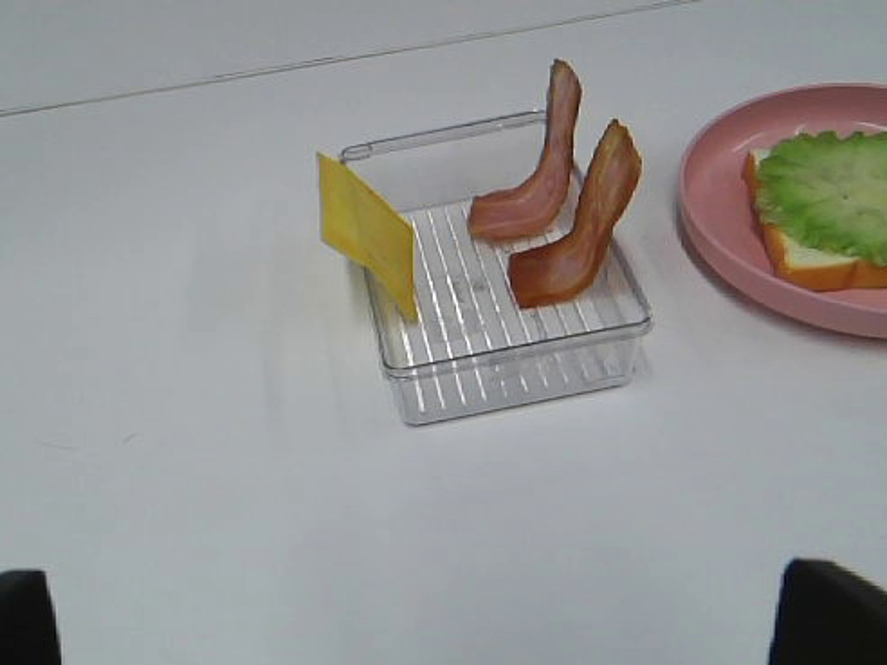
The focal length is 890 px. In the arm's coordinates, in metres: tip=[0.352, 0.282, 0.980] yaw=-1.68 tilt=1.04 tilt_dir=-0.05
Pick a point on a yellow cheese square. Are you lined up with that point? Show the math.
Yellow cheese square: pixel (368, 229)
Spot straight below the gripper: below the image
Gap right in the image ≈ -0.040 m
Gap up in the image ≈ 0.324 m
Image right, in the arm's axes = (cos(yaw), sin(yaw)) = (cos(-1.68), sin(-1.68)) = (-0.109, -0.994)
Image up, in the arm's axes = (-sin(yaw), cos(yaw)) = (0.994, -0.109)
Move = gap right · image right + gap up · image up = -0.040 · (-0.109, -0.994) + 0.324 · (0.994, -0.109) = (0.326, 0.004) m
Goal = tip + move = (0.352, 0.282) + (0.326, 0.004) = (0.678, 0.286) m
Length of the move = √(0.326² + 0.004²) = 0.326 m
Lined up (within 0.02 m)? 0.326 ≥ 0.02, so no
